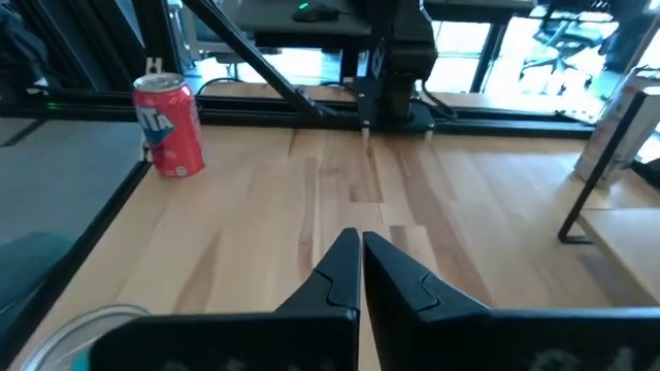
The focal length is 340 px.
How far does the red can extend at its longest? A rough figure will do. about 0.13 m
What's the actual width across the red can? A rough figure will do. about 0.06 m
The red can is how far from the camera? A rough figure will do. about 0.38 m
